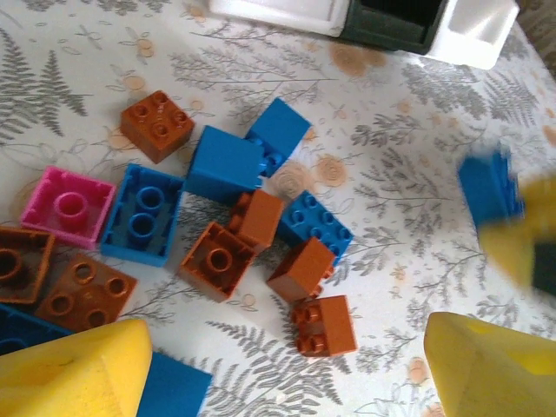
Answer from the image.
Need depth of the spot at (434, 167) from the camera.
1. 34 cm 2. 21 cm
1.

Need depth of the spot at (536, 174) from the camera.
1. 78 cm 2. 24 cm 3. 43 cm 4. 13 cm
3.

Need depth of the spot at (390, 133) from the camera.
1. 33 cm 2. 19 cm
1.

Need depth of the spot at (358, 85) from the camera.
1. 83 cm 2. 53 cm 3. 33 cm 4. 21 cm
3.

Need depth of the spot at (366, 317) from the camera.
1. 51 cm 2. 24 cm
2.

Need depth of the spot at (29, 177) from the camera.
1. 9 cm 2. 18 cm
2.

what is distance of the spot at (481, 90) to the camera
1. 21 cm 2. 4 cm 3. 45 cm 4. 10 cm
3.

